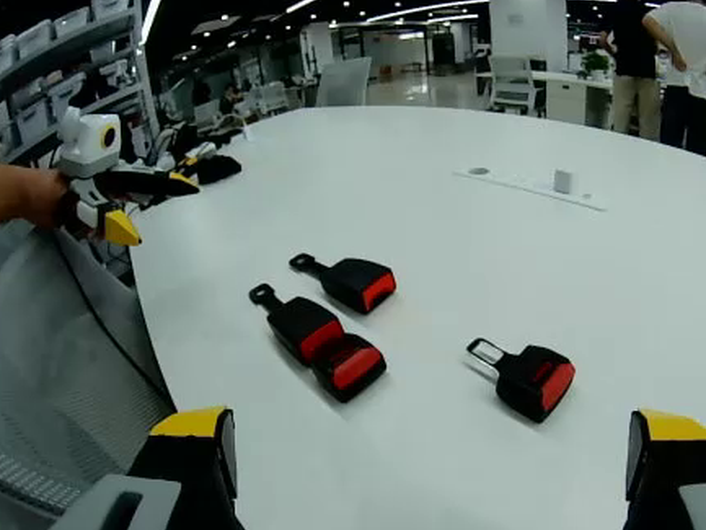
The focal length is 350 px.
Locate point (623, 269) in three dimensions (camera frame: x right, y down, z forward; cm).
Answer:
(34.0, 0.5, 34.0)

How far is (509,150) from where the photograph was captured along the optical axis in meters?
0.801

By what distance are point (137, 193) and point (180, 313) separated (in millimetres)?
171

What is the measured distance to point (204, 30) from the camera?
5.441 metres

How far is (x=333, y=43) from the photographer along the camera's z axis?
21.242 ft

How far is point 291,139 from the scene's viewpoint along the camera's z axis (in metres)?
1.278

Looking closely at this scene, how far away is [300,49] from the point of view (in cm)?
651.0

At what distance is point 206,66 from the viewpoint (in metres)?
5.915

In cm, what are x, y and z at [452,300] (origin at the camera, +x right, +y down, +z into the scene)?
(10.7, 3.9, 36.1)

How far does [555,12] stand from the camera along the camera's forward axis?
12.393 ft

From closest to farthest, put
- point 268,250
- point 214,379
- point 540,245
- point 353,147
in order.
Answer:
point 214,379, point 540,245, point 268,250, point 353,147

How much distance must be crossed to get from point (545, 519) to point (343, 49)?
8058 millimetres

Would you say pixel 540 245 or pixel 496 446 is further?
pixel 540 245

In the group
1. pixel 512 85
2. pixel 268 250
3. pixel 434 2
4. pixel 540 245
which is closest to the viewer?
pixel 540 245

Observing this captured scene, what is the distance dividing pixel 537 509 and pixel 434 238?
378 millimetres

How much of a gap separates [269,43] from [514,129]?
7360mm

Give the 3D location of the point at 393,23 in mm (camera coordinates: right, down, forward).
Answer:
(658, -5451, 6397)

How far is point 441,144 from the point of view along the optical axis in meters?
0.913

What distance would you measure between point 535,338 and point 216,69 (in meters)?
7.763

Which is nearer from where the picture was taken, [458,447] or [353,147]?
[458,447]

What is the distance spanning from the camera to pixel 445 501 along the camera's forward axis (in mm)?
186

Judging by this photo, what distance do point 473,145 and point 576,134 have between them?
0.449 m

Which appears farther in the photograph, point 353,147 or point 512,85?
point 512,85
